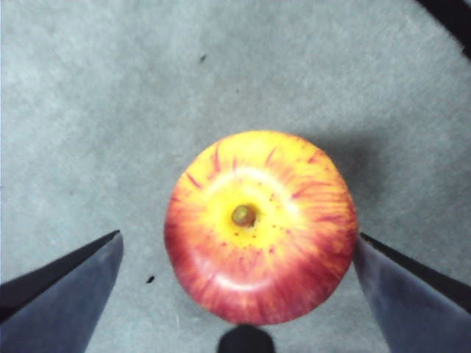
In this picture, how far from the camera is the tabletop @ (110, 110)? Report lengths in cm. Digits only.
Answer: 18.0
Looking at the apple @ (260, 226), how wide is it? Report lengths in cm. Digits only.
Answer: 6.2
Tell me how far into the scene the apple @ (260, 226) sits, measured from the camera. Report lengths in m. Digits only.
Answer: 0.103
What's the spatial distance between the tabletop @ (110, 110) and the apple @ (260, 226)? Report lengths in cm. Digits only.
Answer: 12.0
